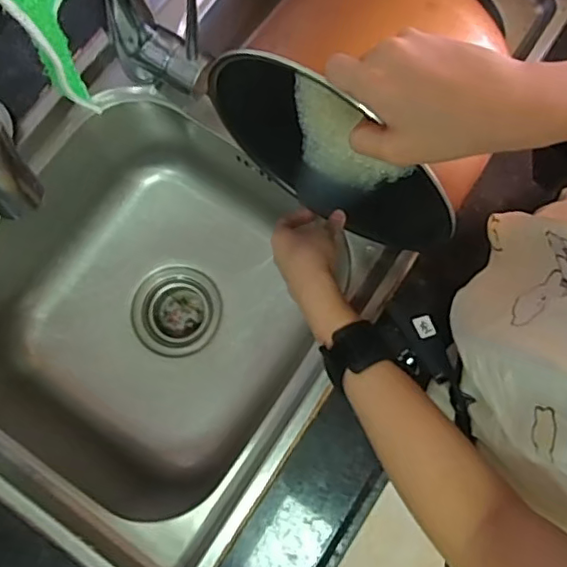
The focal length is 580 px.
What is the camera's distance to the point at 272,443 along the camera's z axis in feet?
1.742

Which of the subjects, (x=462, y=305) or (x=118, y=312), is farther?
(x=118, y=312)

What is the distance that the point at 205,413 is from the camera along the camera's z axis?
70.2 centimetres

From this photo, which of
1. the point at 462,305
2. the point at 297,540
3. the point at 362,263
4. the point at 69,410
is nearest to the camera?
the point at 462,305

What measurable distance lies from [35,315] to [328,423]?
0.389 metres

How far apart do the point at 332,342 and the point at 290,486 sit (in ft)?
0.503

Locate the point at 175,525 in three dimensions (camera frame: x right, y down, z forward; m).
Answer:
(-0.092, 0.204, 0.534)

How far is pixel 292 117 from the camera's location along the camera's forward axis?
57.4 cm

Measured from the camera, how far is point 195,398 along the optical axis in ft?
2.332

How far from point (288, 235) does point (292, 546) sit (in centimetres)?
25.7

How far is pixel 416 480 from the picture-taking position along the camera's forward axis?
36.1cm

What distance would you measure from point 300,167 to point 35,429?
39.7cm

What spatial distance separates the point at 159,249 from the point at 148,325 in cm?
9.4

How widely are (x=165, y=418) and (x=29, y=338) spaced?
18.2 centimetres

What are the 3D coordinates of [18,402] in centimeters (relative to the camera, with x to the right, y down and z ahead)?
(-28.6, 12.5, 66.4)

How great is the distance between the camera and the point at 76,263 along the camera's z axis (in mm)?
730

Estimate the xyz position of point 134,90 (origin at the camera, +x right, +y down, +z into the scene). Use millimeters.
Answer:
(-151, -198, 581)

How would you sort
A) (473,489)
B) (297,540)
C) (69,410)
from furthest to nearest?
(69,410) → (297,540) → (473,489)

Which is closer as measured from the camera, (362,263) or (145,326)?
(362,263)

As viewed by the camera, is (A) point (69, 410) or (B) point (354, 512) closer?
(B) point (354, 512)

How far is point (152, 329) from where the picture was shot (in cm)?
73.1

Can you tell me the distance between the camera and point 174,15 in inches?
24.83

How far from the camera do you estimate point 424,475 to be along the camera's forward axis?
1.174ft
